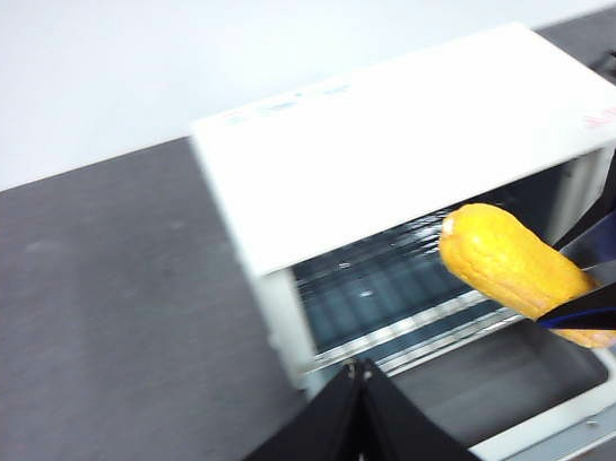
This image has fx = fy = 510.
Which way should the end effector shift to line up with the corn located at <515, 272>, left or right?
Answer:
Right
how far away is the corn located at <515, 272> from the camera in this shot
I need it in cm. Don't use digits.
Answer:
Twenty-nine centimetres
